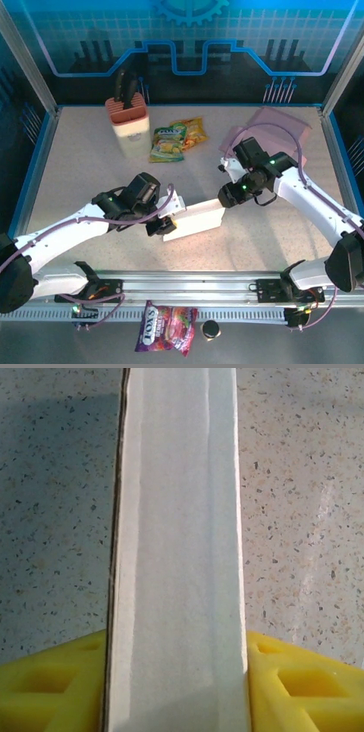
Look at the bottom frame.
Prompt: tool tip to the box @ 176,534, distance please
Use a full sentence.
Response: The gap between the jaw tips and the box @ 176,534 is about 0.037 meters.

